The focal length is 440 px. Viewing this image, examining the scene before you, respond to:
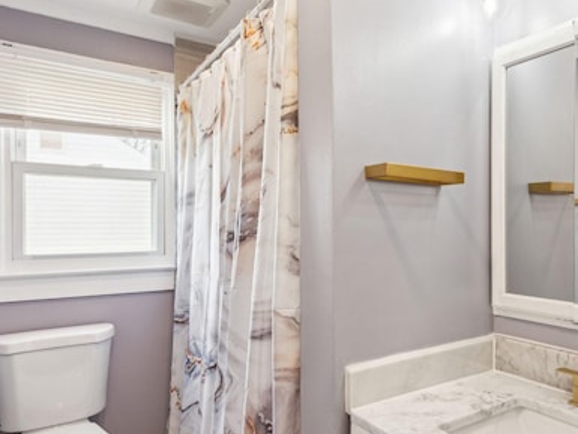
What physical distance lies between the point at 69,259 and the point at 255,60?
4.78 ft

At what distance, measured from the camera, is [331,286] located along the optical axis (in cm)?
107

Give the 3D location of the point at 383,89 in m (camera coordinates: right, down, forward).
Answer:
(0.25, -0.33, 1.14)

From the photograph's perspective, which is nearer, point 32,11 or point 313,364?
point 313,364

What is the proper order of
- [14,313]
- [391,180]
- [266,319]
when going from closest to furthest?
1. [391,180]
2. [266,319]
3. [14,313]

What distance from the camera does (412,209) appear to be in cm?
117

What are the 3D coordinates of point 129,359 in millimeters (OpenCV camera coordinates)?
(-817, 762, 2435)

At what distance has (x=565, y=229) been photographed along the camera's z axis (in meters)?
1.14

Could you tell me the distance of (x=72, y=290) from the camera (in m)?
2.33

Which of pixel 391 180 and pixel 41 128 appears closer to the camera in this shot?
pixel 391 180

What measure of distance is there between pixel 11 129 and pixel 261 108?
144 cm

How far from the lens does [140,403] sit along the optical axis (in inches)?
96.3

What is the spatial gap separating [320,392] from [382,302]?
28 cm

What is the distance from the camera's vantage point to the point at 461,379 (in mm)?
1218

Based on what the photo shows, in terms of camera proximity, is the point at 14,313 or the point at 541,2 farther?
the point at 14,313

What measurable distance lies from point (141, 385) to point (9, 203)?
1.10 meters

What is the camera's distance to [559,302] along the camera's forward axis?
1129 millimetres

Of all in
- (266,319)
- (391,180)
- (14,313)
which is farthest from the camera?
(14,313)

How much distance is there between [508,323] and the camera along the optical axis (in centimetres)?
128

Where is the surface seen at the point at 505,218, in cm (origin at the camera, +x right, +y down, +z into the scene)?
(69, 0, 129)

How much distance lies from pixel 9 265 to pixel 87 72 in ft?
3.33

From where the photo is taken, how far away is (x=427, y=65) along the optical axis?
122cm

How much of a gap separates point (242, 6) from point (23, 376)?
1936 mm
